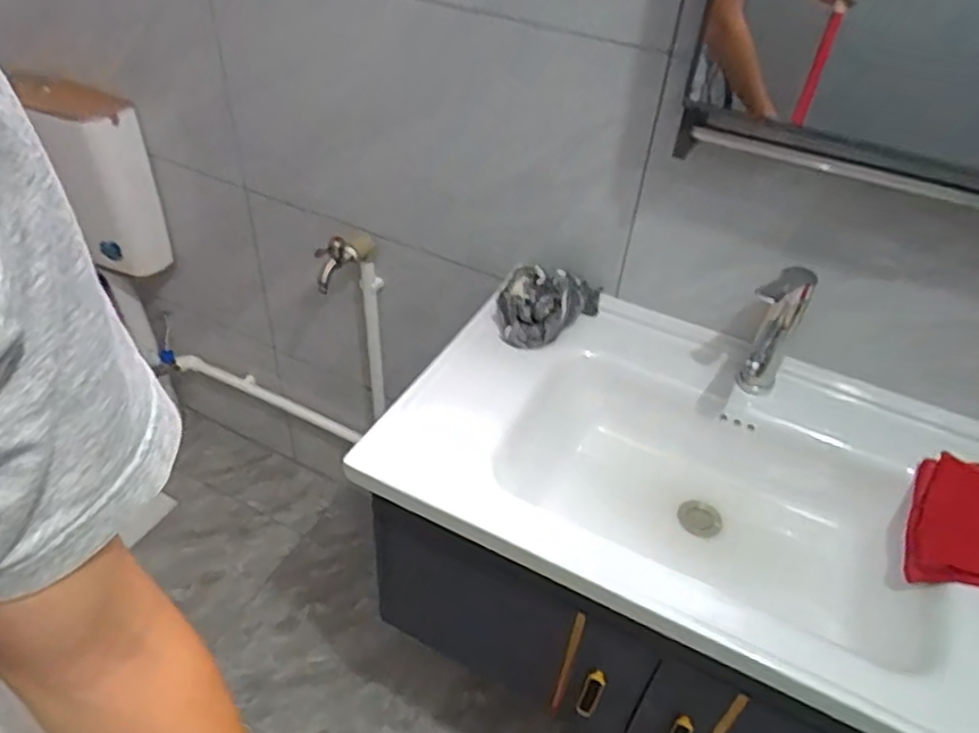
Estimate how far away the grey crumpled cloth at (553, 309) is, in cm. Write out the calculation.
Edges: (496, 306), (598, 306)
True size ≈ 15.3 cm
Apparent size = 598 − 496 = 102 px
Focal length ≈ 700 px
Distance from the camera = focal length × true size / apparent size = 700 × 15.3 / 102 = 105.0 cm
